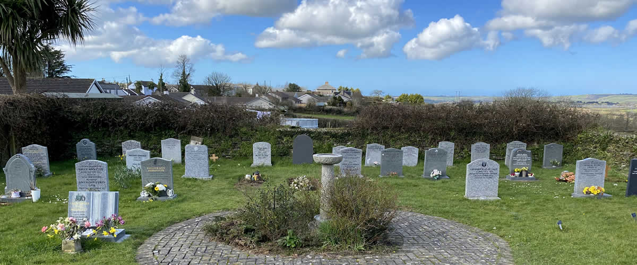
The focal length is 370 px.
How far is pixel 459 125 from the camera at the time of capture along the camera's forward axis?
1528cm

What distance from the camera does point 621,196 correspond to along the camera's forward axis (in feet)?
29.3

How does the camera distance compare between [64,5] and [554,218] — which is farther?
[64,5]

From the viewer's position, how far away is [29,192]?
27.6 feet

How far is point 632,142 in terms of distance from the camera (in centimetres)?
1320

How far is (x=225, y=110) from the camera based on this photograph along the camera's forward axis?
49.4 feet

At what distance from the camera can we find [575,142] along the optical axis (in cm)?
1488

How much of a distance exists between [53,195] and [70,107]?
6.65 m

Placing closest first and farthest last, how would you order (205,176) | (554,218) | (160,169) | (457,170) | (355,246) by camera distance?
(355,246) → (554,218) → (160,169) → (205,176) → (457,170)

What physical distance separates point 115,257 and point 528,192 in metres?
9.46

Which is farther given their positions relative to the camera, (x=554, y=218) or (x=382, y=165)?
(x=382, y=165)

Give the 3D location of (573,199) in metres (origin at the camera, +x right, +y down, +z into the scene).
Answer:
(5.99, 1.58, 8.68)

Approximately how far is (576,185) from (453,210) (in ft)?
12.1

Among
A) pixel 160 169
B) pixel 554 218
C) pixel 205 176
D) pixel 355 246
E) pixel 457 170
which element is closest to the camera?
pixel 355 246

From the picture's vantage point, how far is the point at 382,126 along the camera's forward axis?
15500 millimetres

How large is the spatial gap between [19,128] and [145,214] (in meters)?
8.15

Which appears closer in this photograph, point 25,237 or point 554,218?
point 25,237

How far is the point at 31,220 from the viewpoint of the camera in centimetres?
680

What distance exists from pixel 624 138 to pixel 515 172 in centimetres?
551

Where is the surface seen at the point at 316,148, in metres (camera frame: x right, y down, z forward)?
(-0.10, 0.64, 15.10)

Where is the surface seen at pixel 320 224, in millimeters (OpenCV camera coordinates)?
(29, 1434, 5746)

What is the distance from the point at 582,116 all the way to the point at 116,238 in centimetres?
1706

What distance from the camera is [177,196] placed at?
871cm
